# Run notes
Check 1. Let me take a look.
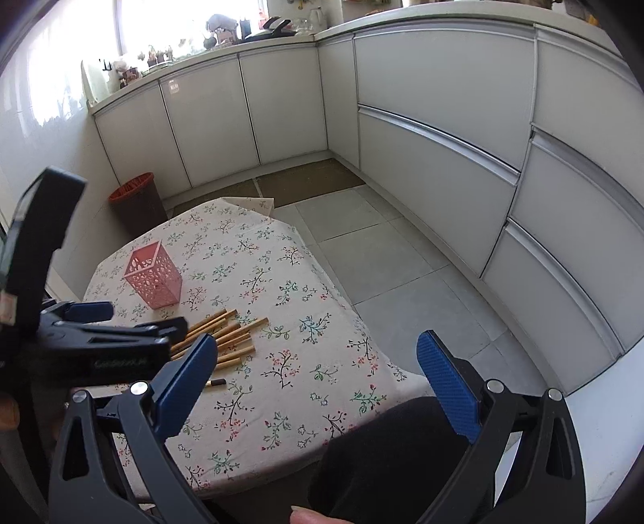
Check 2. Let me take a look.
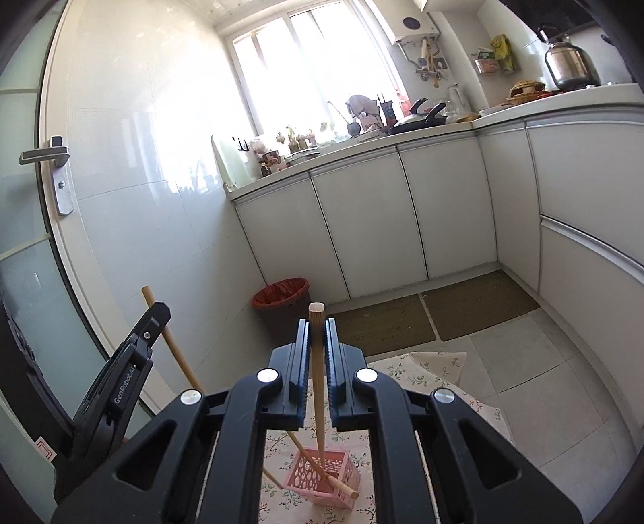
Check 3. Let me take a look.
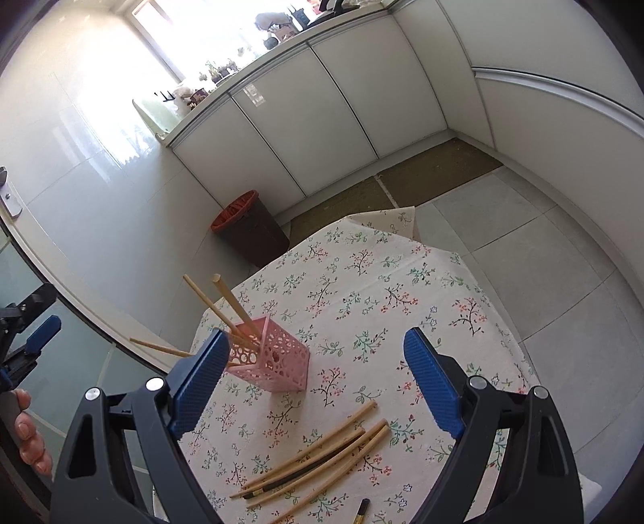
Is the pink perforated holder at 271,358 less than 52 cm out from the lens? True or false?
true
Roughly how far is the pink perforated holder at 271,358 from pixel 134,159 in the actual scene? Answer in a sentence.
The Euclidean distance from the pink perforated holder at 271,358 to pixel 134,159 measures 98.8 cm.
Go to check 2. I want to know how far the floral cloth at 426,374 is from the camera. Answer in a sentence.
The floral cloth at 426,374 sits 43.7 cm from the camera.
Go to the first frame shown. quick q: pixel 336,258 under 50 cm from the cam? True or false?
false
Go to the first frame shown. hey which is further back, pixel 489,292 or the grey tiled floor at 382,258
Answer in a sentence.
Comparing pixel 489,292 with the grey tiled floor at 382,258, the object at greater depth is the grey tiled floor at 382,258.
